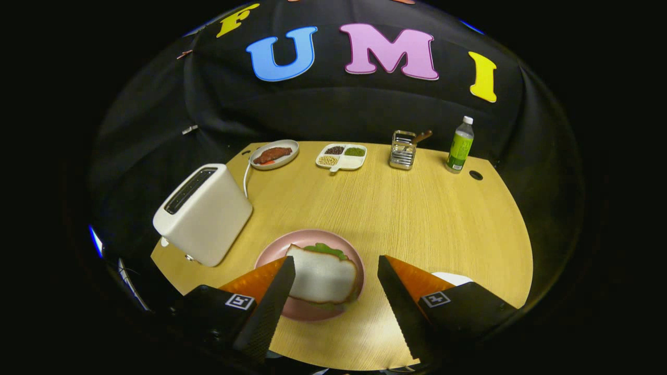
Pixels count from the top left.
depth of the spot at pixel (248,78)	51 centimetres.
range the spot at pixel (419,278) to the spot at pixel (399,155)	47 centimetres.
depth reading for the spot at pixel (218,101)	61 centimetres.
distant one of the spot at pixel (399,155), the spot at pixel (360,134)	The spot at pixel (360,134).
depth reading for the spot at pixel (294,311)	21 centimetres.
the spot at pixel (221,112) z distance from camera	67 centimetres.
